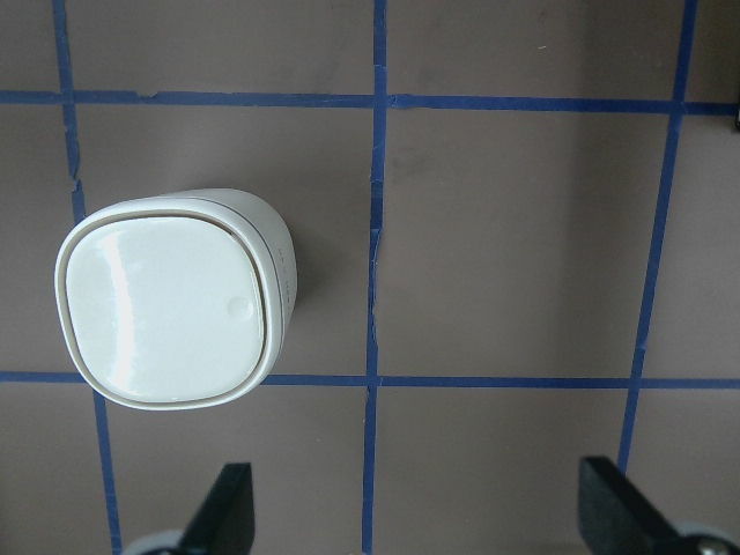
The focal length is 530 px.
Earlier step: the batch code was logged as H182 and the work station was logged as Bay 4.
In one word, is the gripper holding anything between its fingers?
No
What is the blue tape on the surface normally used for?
Tape like this is normally used for masking or marking out areas on a surface.
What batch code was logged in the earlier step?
The batch code logged was H182.
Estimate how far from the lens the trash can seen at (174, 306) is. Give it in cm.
about 31.8cm
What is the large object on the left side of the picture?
It is a white container with rounded corners and a smooth, shiny top.
